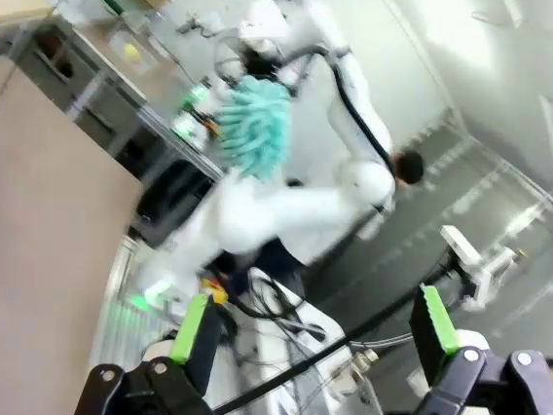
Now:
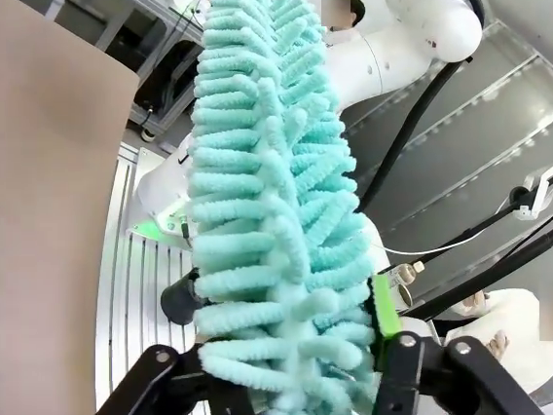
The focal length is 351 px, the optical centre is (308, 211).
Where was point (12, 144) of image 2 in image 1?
[46, 219]
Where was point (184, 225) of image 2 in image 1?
[166, 301]
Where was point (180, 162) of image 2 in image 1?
[169, 251]
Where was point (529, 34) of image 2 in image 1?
[497, 145]
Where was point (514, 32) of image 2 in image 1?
[484, 146]
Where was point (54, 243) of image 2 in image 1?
[71, 292]
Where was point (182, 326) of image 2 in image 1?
hidden
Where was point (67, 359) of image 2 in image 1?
[70, 366]
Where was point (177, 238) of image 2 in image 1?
[159, 311]
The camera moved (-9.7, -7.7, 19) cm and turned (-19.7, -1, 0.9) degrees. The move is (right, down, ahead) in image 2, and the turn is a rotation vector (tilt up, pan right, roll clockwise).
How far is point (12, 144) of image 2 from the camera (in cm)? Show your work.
In image 1: (46, 219)
Lens distortion: too large to triangulate
Depth by eye: about 38.8 cm
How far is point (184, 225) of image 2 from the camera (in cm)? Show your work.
In image 1: (166, 301)
Lens distortion: too large to triangulate
Depth by eye: about 57.4 cm
